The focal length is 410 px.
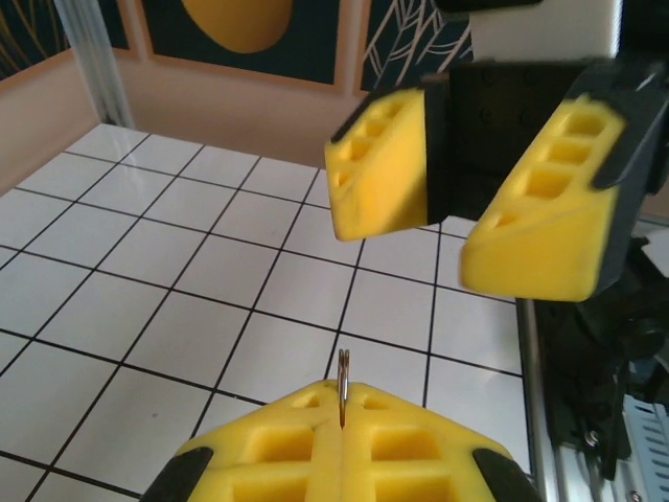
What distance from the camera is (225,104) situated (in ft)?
2.313

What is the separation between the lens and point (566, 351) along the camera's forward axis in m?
0.409

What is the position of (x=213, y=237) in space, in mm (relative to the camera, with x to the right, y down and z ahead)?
(-156, -20, 542)

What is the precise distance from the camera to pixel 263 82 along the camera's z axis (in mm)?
664

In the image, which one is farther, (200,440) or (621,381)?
(621,381)

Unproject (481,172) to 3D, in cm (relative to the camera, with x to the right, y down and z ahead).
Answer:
(6.4, -3.5, 17.7)

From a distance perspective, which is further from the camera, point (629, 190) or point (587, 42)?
point (587, 42)

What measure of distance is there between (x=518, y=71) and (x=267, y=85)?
22.97 inches

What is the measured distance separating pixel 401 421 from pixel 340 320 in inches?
15.57

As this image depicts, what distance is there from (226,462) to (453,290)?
47.7 cm

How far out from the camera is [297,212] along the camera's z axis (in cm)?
58.9

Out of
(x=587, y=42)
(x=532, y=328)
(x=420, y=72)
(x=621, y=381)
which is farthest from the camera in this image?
(x=420, y=72)

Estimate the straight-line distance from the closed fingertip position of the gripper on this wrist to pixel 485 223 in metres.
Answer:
0.058

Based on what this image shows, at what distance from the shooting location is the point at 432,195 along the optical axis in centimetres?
17.8

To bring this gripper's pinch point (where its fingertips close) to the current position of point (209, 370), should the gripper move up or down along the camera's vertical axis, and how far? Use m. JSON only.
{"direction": "down", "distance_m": 0.083}

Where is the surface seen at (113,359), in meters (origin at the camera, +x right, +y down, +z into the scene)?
(-0.220, 0.106, 0.413)

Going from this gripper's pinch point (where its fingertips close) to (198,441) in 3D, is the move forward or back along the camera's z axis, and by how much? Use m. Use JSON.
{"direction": "back", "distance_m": 0.027}

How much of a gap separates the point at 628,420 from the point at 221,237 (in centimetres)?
49.7

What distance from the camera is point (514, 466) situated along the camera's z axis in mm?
60

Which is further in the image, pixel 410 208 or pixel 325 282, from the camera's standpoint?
pixel 325 282

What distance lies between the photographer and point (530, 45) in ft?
0.493

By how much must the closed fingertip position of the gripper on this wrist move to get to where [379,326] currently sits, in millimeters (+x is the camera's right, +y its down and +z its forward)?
(52, 48, 370)

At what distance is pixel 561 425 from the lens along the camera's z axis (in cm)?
38.8

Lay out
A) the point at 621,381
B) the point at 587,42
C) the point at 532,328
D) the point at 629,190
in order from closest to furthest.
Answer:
the point at 629,190 → the point at 587,42 → the point at 621,381 → the point at 532,328

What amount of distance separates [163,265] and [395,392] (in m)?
0.311

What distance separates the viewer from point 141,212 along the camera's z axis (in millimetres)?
565

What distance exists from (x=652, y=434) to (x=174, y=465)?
0.497m
